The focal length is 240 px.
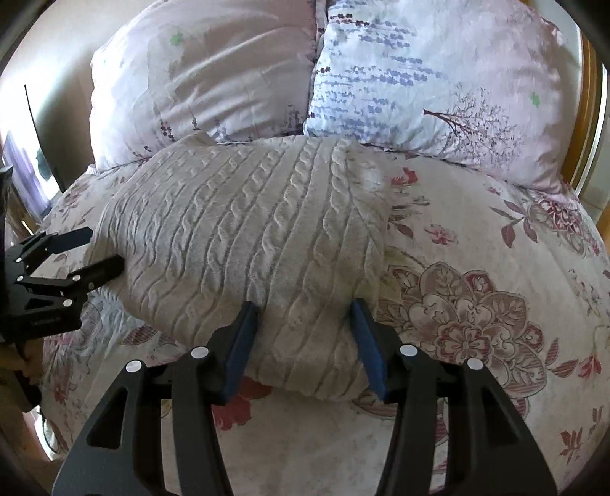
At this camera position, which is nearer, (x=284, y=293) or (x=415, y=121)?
(x=284, y=293)

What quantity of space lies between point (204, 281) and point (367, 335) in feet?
0.287

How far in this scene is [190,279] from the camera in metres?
0.121

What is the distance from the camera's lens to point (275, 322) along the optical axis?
0.339 ft

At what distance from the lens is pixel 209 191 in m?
0.150

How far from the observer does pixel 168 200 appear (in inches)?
5.78

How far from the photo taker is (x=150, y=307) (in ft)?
0.378

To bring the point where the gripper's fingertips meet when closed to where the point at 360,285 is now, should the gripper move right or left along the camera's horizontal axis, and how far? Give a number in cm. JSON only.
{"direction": "right", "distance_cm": 2.7}

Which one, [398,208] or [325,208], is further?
[398,208]

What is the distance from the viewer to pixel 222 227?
0.426ft

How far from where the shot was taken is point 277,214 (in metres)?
0.135

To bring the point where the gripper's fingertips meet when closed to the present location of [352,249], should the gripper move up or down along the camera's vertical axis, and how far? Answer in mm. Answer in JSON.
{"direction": "up", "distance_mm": 36}

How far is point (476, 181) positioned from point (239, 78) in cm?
33.6

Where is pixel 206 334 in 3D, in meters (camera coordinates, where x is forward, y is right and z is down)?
(0.108, -0.051, 0.044)

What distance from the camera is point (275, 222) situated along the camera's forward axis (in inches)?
5.16

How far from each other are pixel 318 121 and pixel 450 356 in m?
0.286

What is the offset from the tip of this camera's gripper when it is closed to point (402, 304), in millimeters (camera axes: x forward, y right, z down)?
(6, 59, -1)

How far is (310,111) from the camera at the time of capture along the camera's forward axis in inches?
10.81

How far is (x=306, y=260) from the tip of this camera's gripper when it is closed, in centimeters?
3.3

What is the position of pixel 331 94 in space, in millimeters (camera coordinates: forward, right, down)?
(241, 32, -187)

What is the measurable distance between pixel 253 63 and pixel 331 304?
316 millimetres

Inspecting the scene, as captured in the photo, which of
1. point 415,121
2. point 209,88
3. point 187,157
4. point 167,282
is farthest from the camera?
point 209,88

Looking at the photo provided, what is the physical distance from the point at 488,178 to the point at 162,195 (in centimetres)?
36.2

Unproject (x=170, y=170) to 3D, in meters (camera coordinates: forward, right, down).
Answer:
(0.178, -0.121, -0.070)

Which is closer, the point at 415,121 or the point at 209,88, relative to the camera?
the point at 415,121

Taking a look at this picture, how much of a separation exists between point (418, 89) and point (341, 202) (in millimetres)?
193

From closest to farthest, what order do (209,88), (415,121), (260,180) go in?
(260,180) → (415,121) → (209,88)
